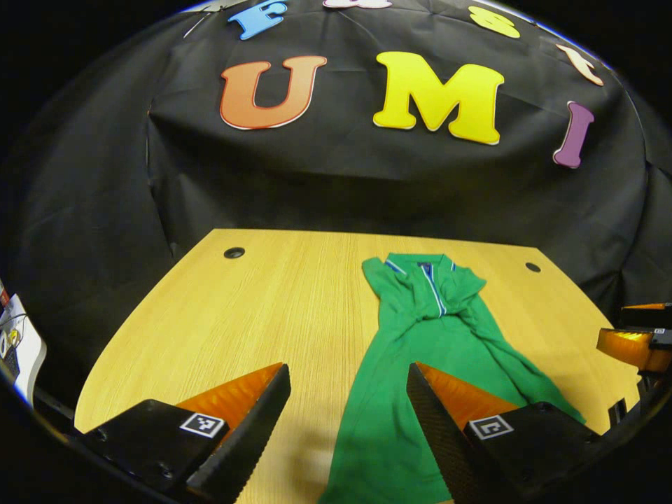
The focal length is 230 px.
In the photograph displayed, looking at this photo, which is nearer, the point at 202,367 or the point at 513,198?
the point at 202,367

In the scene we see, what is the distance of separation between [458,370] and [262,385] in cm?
25.8

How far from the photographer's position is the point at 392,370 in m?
0.237

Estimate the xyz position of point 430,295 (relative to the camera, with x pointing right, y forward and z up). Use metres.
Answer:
(0.156, 0.341, -0.083)

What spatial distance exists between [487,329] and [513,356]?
71mm

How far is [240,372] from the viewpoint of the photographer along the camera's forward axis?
0.742 feet

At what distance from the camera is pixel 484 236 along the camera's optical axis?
0.627 meters

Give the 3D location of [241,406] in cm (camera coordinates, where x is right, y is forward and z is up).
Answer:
(-4.2, 6.7, -7.4)

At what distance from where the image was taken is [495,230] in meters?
0.605

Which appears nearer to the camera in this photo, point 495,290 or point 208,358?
point 208,358

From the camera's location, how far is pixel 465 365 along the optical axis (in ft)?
0.748

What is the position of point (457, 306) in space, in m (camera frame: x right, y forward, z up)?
(0.196, 0.315, -0.102)

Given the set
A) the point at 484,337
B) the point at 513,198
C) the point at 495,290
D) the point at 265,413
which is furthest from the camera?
the point at 513,198

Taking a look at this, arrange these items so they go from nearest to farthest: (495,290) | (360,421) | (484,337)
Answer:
(360,421) < (484,337) < (495,290)

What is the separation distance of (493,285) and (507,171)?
1.306 ft

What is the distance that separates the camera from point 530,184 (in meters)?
0.469

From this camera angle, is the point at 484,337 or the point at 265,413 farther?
the point at 484,337

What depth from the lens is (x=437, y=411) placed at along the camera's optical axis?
0.066 m

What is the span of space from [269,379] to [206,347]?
0.231m

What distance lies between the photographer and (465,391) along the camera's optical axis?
0.075 meters

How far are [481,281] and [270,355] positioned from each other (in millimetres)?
408

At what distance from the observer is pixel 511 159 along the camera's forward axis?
17.69 inches

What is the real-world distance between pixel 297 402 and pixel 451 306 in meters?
0.279
